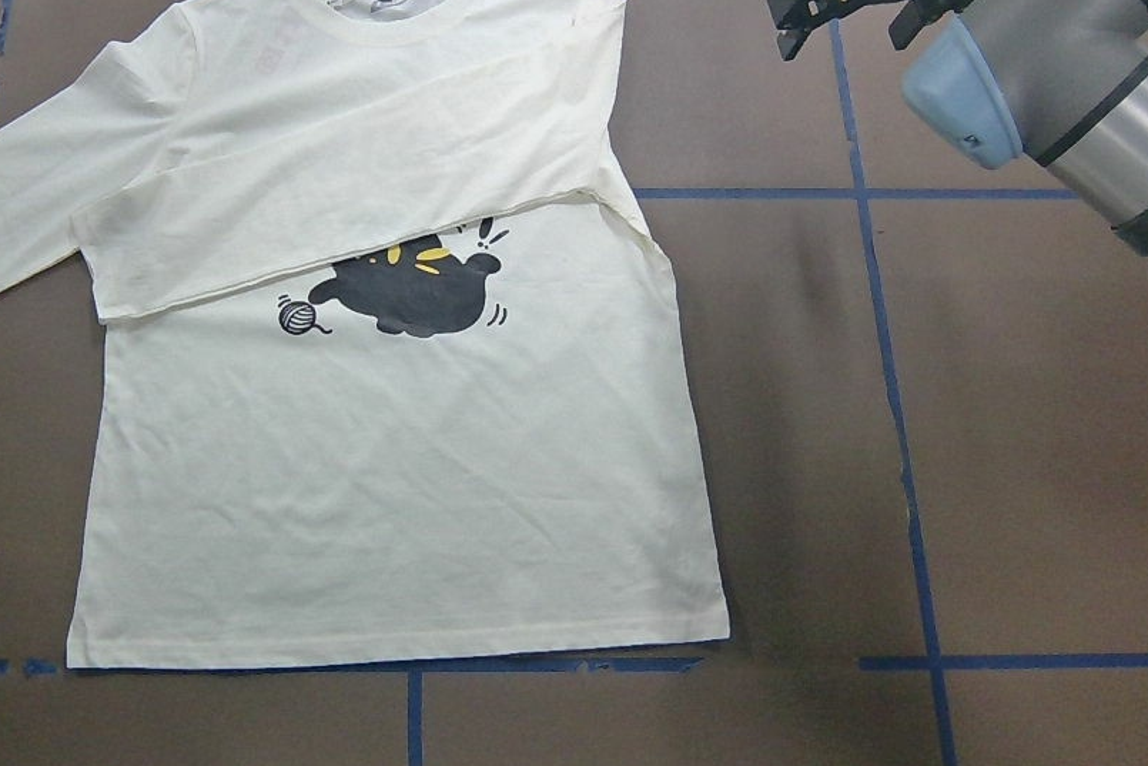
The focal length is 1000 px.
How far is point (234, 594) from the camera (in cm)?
77.1
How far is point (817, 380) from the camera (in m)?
0.839
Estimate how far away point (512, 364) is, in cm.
84.0
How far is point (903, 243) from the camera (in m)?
0.888
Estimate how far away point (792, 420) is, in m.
0.827
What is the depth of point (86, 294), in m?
0.858
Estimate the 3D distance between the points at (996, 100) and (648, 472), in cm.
39.6
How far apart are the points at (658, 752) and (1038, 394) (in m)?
0.436
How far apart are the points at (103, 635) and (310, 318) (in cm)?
29.5
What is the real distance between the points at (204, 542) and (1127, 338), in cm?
79.3
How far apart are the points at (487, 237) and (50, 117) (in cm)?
41.8
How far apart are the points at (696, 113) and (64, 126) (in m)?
0.583
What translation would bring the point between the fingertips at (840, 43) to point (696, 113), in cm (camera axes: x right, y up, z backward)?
-6.9, -2.1, -16.4
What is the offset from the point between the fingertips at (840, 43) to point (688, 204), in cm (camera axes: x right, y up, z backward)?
-8.6, -11.0, -13.0
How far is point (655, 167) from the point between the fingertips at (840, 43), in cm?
19.5
